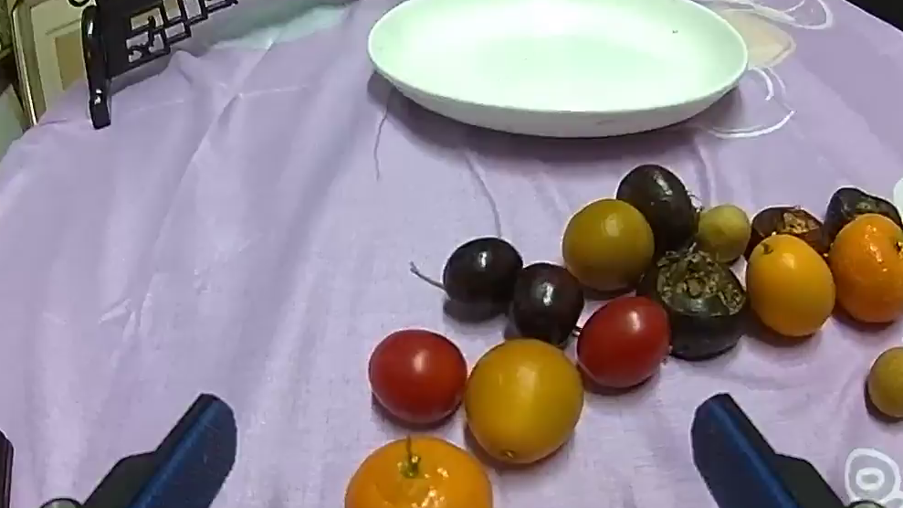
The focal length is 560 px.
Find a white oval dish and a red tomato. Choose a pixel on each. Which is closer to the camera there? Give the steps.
White oval dish: pixel (530, 55), depth ≈ 39.0 cm
Red tomato: pixel (625, 340), depth ≈ 17.3 cm
Comparison: 17.3 < 39.0
Closer to the camera: red tomato
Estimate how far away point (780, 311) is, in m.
0.180
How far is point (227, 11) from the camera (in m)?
0.518
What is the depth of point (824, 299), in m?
0.175
